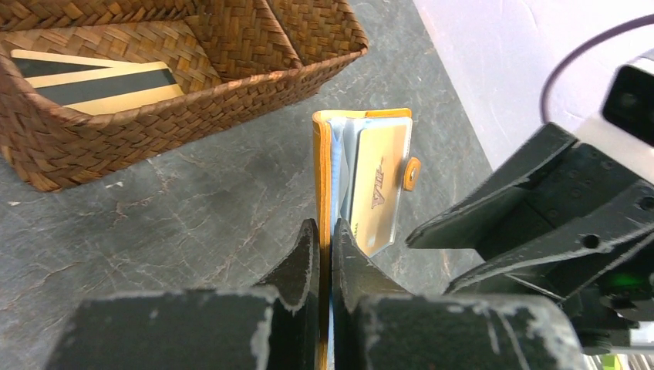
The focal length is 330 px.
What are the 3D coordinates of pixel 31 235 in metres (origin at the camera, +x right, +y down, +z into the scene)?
(-0.150, 0.025, 0.165)

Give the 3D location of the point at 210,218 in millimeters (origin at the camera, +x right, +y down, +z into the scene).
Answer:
(-85, 23, 232)

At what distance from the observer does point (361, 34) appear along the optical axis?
30.4 cm

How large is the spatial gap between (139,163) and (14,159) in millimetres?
60

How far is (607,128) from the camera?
0.21m

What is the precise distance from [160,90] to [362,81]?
26.3 cm

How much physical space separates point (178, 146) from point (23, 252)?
0.336 ft

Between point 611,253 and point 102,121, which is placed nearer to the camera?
point 102,121

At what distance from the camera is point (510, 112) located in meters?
0.67

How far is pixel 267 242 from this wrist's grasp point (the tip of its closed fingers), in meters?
0.12

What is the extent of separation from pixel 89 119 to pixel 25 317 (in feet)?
0.34

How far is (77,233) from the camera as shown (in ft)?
0.58

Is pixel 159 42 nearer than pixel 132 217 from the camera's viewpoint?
No

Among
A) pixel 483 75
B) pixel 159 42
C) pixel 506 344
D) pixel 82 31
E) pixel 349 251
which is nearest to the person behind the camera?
pixel 506 344

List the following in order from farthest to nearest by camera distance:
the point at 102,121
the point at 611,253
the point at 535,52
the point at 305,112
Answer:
the point at 535,52
the point at 305,112
the point at 611,253
the point at 102,121

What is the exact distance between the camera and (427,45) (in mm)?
646

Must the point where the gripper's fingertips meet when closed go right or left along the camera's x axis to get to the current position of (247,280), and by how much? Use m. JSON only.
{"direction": "left", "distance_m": 0.059}

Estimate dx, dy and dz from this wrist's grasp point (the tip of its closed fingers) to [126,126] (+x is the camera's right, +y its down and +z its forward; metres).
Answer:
(-0.091, -0.045, 0.000)

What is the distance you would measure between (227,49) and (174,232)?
0.475 ft

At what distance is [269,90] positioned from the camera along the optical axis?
0.23 metres

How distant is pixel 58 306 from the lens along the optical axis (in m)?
0.16

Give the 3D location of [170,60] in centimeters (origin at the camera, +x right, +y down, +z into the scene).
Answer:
(-12.1, -9.4, 24.7)

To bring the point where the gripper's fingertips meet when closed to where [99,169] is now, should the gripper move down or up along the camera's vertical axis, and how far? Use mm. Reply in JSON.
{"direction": "up", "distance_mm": 27}

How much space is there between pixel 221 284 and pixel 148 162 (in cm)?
9.3

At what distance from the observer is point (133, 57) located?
0.23 metres

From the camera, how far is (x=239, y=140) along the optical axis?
26.9 centimetres

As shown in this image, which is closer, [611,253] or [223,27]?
[611,253]
